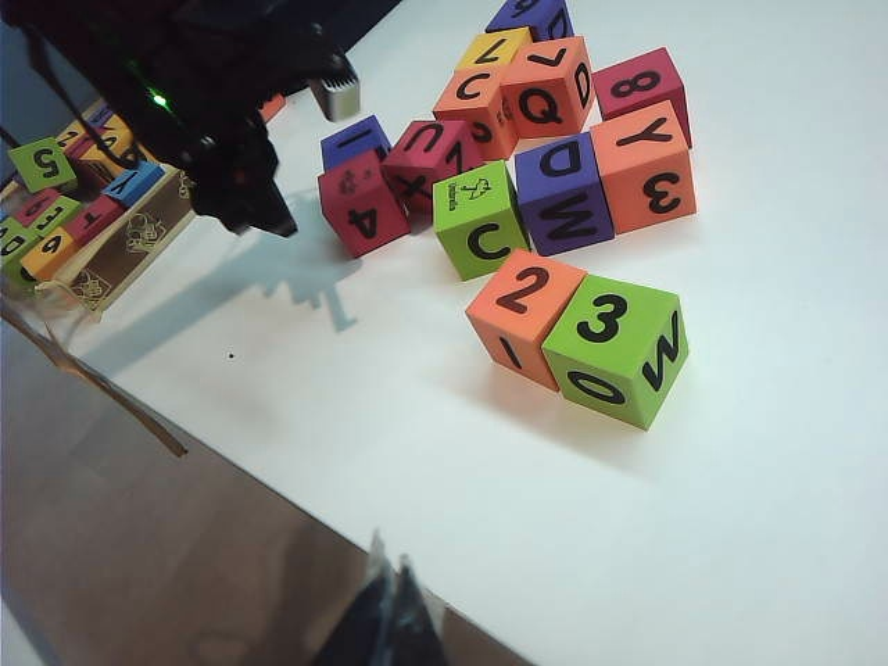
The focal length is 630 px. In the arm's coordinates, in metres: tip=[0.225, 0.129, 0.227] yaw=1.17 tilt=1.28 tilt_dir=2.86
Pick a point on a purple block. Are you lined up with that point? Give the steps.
Purple block: pixel (562, 201)
Going straight down, the gripper lands: below the picture
Offset right in the picture: about 0.011 m
Offset up in the picture: about 0.273 m
Picture right, in the arm's axes = (cos(yaw), sin(yaw)) = (cos(1.17), sin(1.17)) = (0.390, 0.921)
Picture up, in the arm's axes = (-sin(yaw), cos(yaw)) = (-0.921, 0.390)
Move = offset right * picture right + offset up * picture up = 0.011 * (0.390, 0.921) + 0.273 * (-0.921, 0.390) = (-0.247, 0.117) m
Target = tip + move = (0.225, 0.129) + (-0.247, 0.117) = (-0.022, 0.246) m
Length of the move = sqrt((-0.247)^2 + 0.117^2) = 0.273 m
Lined up (within 0.02 m)? 0.273 >= 0.02, so no
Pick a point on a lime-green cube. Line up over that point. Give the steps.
Lime-green cube: pixel (615, 350)
Going straight down, the gripper lands: below the picture
Offset right in the picture: about 0.026 m
Offset up in the picture: about 0.152 m
Picture right, in the arm's axes = (cos(yaw), sin(yaw)) = (cos(1.17), sin(1.17)) = (0.390, 0.921)
Picture up, in the arm's axes = (-sin(yaw), cos(yaw)) = (-0.921, 0.390)
Move = offset right * picture right + offset up * picture up = 0.026 * (0.390, 0.921) + 0.152 * (-0.921, 0.390) = (-0.130, 0.083) m
Target = tip + move = (0.225, 0.129) + (-0.130, 0.083) = (0.095, 0.212) m
Length of the move = sqrt((-0.130)^2 + 0.083^2) = 0.154 m
Lined up before moving (within 0.02 m)? 0.154 >= 0.02, so no
